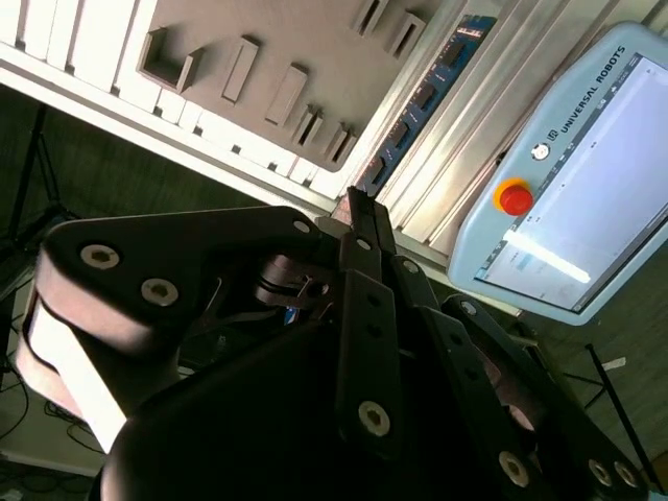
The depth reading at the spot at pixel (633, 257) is 475 mm.
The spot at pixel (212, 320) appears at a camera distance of 97 mm.
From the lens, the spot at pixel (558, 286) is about 491 mm away.
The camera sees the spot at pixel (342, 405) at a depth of 66 mm.
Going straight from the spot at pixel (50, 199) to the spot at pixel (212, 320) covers 1321 mm.
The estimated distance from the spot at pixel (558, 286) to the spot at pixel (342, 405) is 503 mm.
